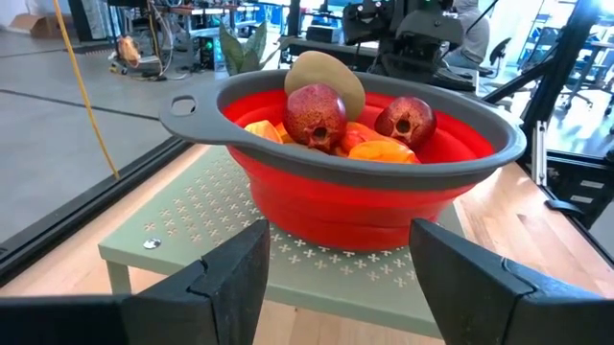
I need the approach-axis distance from the fingertips to the fruit located at column 316, row 114. -> The fruit located at column 316, row 114 is 11.2 cm ahead.
How far should the hand move laterally to line up with the fruit located at column 316, row 114? -> Approximately 0.6 cm left.
in gripper frame, up/down to the fruit located at column 316, row 114? -> It's 2.3 cm up.
